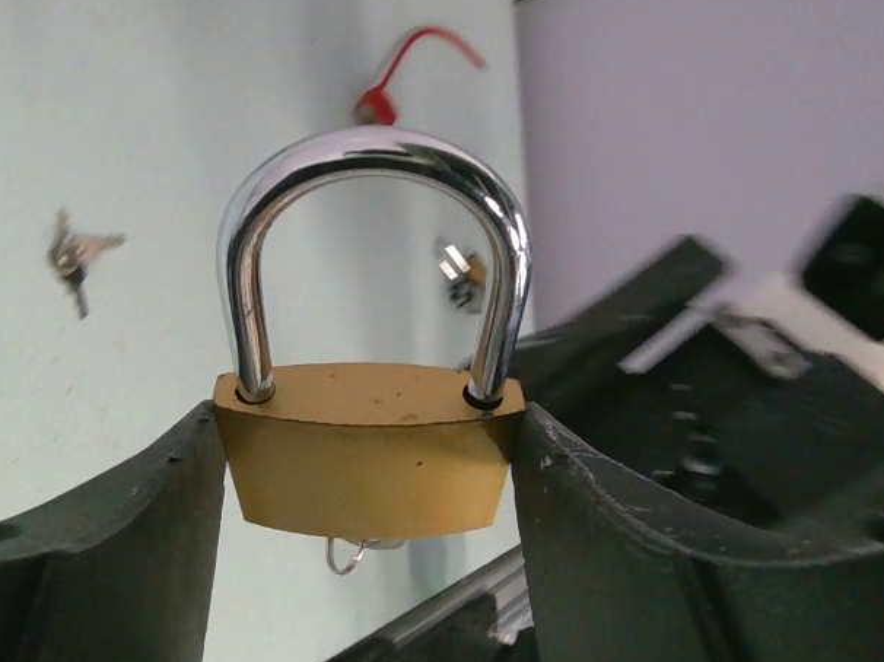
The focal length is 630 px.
the brass padlock span across:
5.4 centimeters
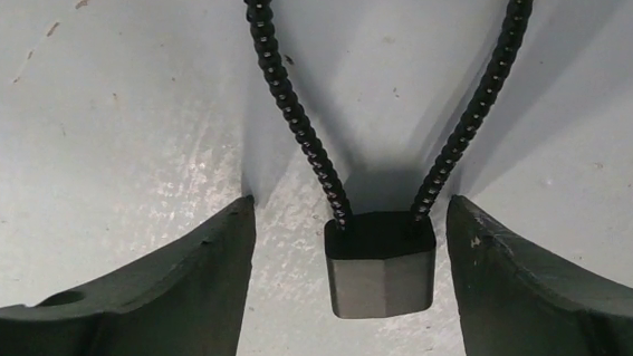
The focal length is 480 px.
the small padlock span across:
3.2 centimeters
